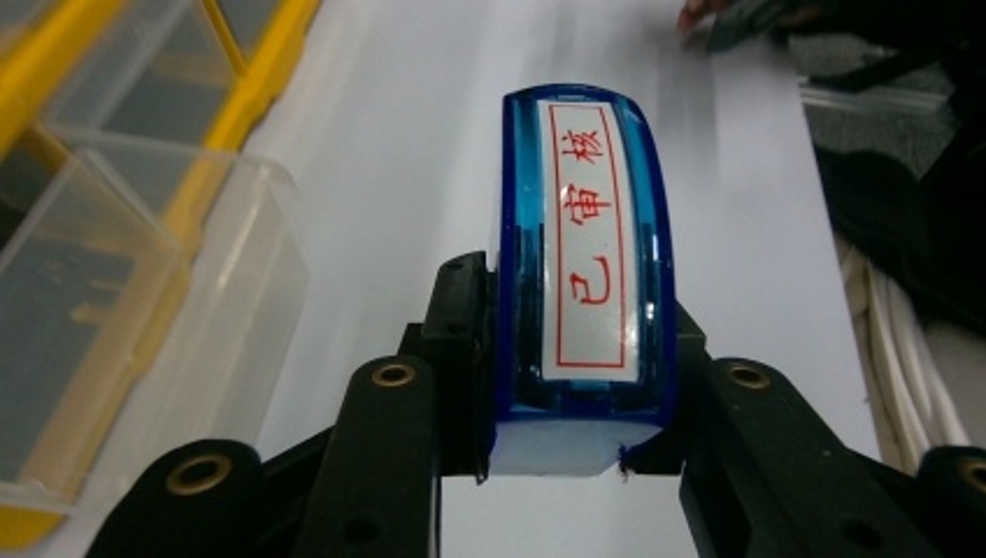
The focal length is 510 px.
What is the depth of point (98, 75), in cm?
19.7
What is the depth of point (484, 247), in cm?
28.6
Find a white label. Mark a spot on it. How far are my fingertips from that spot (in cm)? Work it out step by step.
Where the fingertips would meet: at (536, 312), depth ≈ 11.4 cm
White label: at (589, 268), depth ≈ 7.2 cm
Ahead = object depth - fingertip depth = 7.2 - 11.4 = -4.2 cm
Right of the fingertips ≈ 0.4 cm
Down from the fingertips ≈ -0.9 cm
Distance = √(ahead² + right² + down²) = √((-4.2)² + 0.4² + (-0.9)²) = 4.3 cm
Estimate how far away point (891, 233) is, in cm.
31.3
